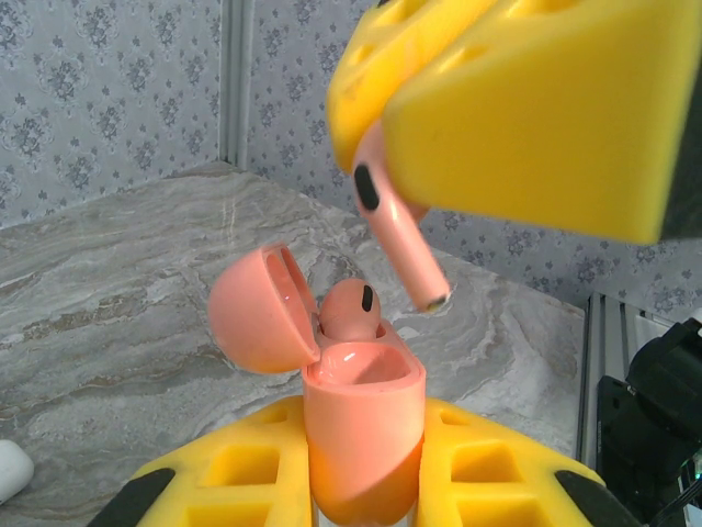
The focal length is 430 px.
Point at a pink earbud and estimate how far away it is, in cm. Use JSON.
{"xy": [400, 235], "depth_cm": 6.3}
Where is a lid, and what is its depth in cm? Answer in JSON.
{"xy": [261, 313], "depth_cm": 6.4}
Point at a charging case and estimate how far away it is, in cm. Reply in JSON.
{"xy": [362, 428], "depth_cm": 6.5}
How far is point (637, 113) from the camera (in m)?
0.050
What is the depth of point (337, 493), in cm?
6.8
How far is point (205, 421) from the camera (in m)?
0.373
